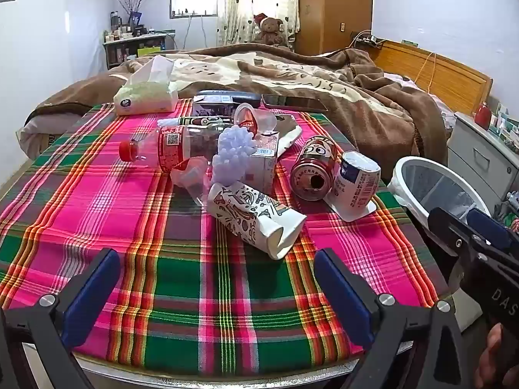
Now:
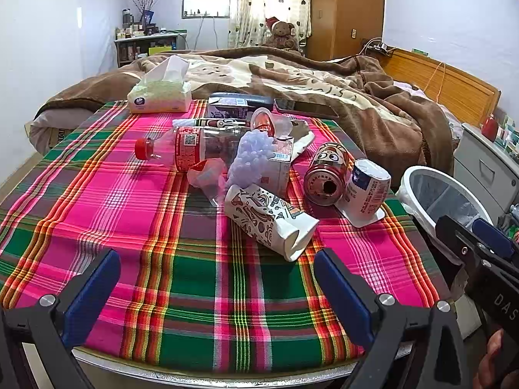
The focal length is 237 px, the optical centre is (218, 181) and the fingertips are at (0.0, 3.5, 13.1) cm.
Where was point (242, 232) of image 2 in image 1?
[227, 231]
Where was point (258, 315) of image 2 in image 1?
[244, 316]
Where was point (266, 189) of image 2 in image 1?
[251, 186]
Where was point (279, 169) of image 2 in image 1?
[263, 165]
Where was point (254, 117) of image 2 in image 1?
[237, 113]
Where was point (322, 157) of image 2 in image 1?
[308, 151]
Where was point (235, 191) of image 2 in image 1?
[217, 189]
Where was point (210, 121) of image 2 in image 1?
[194, 120]
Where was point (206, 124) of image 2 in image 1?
[190, 123]
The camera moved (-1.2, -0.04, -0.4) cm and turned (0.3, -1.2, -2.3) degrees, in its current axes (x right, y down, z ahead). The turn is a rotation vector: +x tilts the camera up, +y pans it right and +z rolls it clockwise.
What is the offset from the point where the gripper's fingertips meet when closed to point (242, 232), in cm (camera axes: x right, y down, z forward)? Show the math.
Match in image 1: (227, 231)
Lens distortion: small
Without the rotation = (227, 231) rotated by (-0.3, 1.2, 2.3) degrees = (230, 233)
Parallax in x = 230 - 242 = -12 px
Pixels from centre = 230 - 218 = 12 px
Depth = (focal length · move right - pixels from centre · move ahead) / parallax = (237 · (-1.2) - 12 · (-0.4)) / (-12) = (-284.4 - (-4.8)) / (-12) = -279.6 / (-12) = 23.3 cm
Right of the camera = (x - centre x) · depth / focal length = (242 - 218) · 23.3 / 237 = 2.4 cm
Down from the camera = (y - centre y) · depth / focal length = (232 - 181) · 23.3 / 237 = 5.0 cm
From the fingertips = (right, down, depth) - fingertips = (2.4, 5.0, 23.3) - (0.0, 3.5, 13.1) = (2.4, 1.5, 10.2) cm
If I closed now, would that point be between the fingertips? no
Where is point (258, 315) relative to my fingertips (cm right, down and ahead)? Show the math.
Match in image 1: (244, 316)
Lens distortion: too large to triangulate
Depth by eye ≈ 15.6 cm
Right of the camera ≈ 3.0 cm
Down from the camera ≈ 10.1 cm
From the fingertips = (right, down, depth) - fingertips = (3.0, 10.1, 15.6) - (0.0, 3.5, 13.1) = (3.0, 6.6, 2.5) cm
If I closed now, would that point be between the fingertips? no
